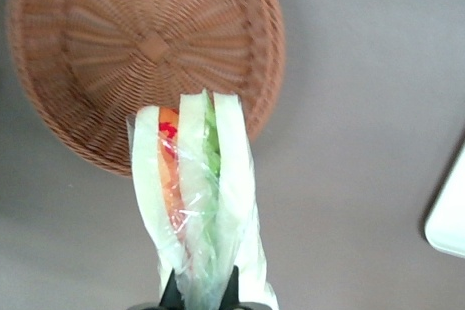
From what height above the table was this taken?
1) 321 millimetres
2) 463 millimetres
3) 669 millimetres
2)

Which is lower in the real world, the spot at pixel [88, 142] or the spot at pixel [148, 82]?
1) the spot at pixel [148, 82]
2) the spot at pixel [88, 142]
1)

